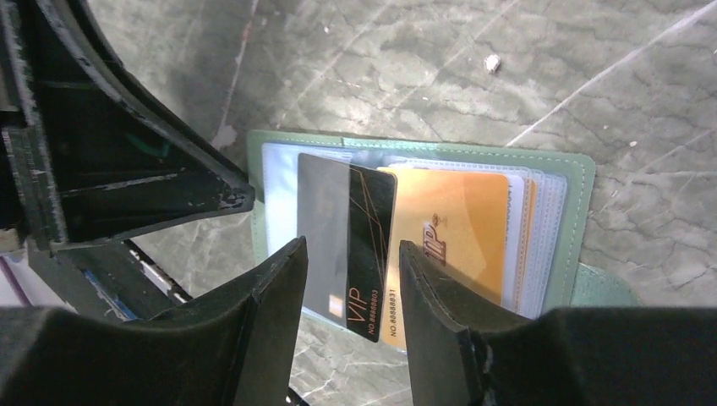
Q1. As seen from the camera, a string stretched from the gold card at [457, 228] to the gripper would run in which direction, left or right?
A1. Left

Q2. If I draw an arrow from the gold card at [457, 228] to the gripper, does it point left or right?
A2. Left

